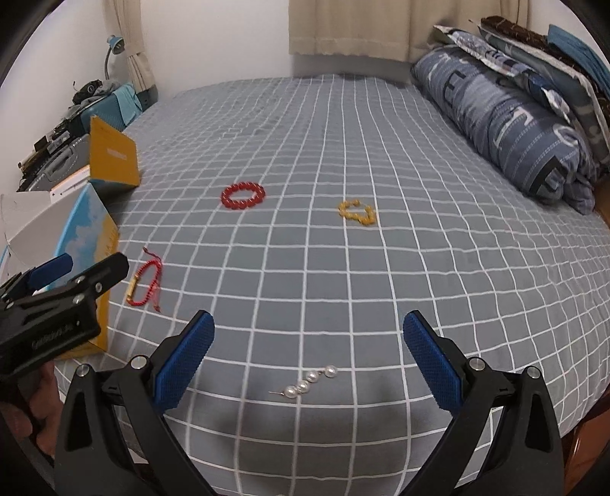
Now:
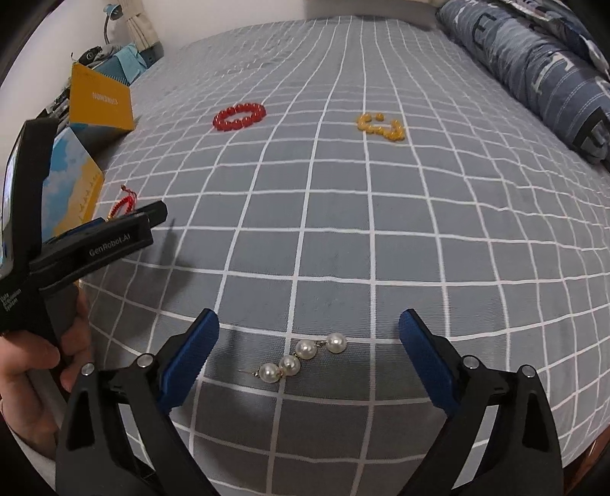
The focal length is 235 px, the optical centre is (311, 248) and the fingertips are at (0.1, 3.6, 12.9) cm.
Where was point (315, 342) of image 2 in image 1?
[317, 371]
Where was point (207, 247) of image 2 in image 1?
[235, 311]
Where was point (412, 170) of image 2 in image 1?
[379, 251]
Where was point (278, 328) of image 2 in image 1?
[293, 364]
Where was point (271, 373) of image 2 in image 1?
[291, 392]
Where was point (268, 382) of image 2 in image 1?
[290, 397]
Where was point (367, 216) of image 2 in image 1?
[347, 289]
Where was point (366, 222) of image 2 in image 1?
[346, 294]
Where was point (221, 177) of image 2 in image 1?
[238, 255]
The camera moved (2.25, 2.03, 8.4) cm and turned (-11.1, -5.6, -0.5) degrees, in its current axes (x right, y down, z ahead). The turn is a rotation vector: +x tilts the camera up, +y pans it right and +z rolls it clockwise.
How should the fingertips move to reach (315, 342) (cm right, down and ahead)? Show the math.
Same point in image 1: (317, 371)
Lens distortion: too large to triangulate
Depth ~ 12.6 cm
Right of the camera ~ 0.2 cm
Down from the camera ~ 5.3 cm
From the fingertips = (right, down, depth) - fingertips = (0.2, 5.3, 12.6) - (0.1, 3.6, 12.9) = (0.1, 1.7, -0.3) cm
Between the fingers? maybe
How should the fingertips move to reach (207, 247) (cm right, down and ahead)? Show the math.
Same point in image 1: (235, 311)
Lens distortion: small
With the camera's turn undone = (235, 311) rotated by (11.1, 5.6, 0.5) degrees = (261, 263)
Disparity in x = 261 - 207 = 54 px
Pixels from centre = 261 - 311 = -50 px
Depth = (focal length * move right - pixels from centre * move ahead) / disparity = (235 * 2.25 - (-50) * 8.4) / 54 = (528.75 - (-420)) / 54 = 948.75 / 54 = 17.6 cm
Right of the camera ~ -8.3 cm
Down from the camera ~ 0.0 cm
From the fingertips = (right, down, depth) - fingertips = (-8.3, 0.0, 17.6) - (0.1, 3.6, 12.9) = (-8.4, -3.6, 4.7) cm
Between the fingers? no
